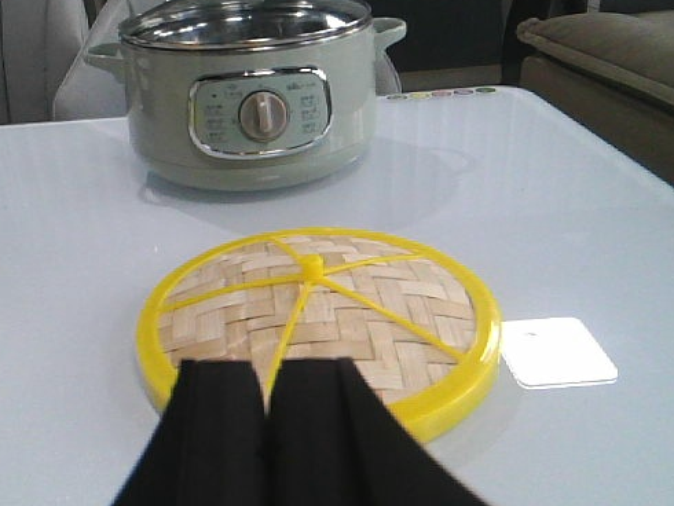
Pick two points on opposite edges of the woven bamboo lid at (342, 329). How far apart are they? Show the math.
True size ≈ 21.2 cm
Opposite edges: (146, 305), (497, 348)
Apparent size = √((497 - 146)² + (348 - 305)²) = 354 px
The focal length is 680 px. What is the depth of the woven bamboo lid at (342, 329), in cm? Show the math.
Distance = focal length × true size / apparent size = 680 × 21.2 / 354 = 40.7 cm
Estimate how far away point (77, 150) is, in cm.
76.6
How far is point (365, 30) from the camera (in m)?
0.606
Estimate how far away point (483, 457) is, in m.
0.332
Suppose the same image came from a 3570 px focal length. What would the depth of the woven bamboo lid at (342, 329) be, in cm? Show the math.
Distance = focal length × true size / apparent size = 3570 × 21.2 / 354 = 213.8 cm
